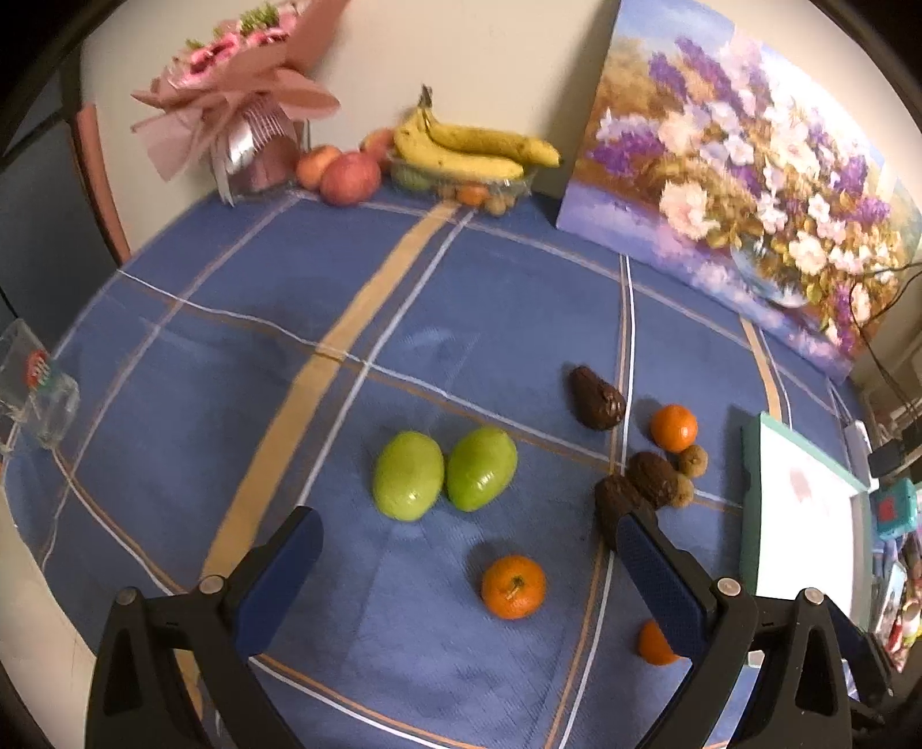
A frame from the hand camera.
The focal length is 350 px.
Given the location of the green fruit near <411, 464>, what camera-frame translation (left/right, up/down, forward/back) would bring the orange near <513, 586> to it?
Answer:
Left by 2.1 inches, up by 2.5 inches, forward by 0.8 inches.
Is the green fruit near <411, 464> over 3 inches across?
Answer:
No.
